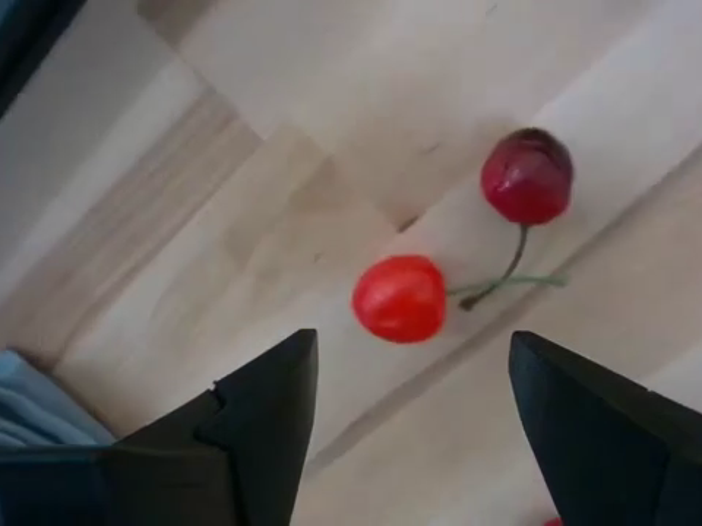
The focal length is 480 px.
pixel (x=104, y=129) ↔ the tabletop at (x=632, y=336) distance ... 0.162 m
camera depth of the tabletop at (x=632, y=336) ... 0.139 m
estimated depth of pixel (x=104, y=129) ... 0.128 m
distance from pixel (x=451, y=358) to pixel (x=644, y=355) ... 0.059 m
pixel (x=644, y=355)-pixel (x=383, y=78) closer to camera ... Pixel (x=383, y=78)
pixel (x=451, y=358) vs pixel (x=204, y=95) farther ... Pixel (x=451, y=358)
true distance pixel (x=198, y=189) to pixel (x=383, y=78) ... 0.058 m
